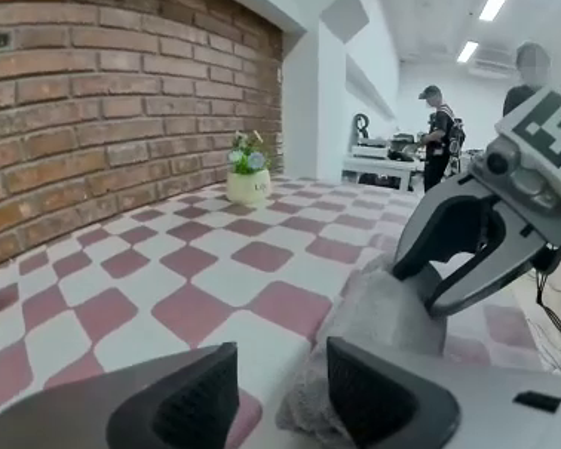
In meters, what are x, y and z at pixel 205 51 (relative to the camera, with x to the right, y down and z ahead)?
(-0.249, -0.581, 0.618)

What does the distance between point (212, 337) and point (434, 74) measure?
6.356 m

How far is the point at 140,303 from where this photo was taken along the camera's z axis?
23.8 centimetres

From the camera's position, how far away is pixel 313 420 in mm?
114

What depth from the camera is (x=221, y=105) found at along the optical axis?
0.747 m

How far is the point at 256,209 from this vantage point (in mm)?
532

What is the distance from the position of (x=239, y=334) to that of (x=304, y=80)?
1.120 meters

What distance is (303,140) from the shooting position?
1.086 meters

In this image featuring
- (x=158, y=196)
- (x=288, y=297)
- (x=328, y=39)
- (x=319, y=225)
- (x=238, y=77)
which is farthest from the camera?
(x=328, y=39)

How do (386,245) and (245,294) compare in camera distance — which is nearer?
(245,294)

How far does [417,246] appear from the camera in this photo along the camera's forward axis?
0.541ft

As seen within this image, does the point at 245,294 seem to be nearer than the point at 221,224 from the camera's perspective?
Yes

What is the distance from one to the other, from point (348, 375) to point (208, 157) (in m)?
0.791

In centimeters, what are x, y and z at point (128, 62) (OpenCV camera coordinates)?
(-38.8, -41.7, 43.4)

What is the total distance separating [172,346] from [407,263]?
22.5cm

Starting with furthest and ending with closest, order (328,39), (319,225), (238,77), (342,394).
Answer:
(328,39) → (238,77) → (319,225) → (342,394)

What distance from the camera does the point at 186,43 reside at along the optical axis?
0.552 metres

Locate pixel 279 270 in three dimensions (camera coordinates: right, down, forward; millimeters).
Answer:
(-1, 64, 307)

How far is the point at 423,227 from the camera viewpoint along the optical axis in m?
0.168

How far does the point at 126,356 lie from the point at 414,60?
6501 mm

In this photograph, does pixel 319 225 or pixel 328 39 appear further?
pixel 328 39

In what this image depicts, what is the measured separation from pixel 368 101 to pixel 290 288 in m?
3.094

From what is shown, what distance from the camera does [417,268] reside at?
170 mm
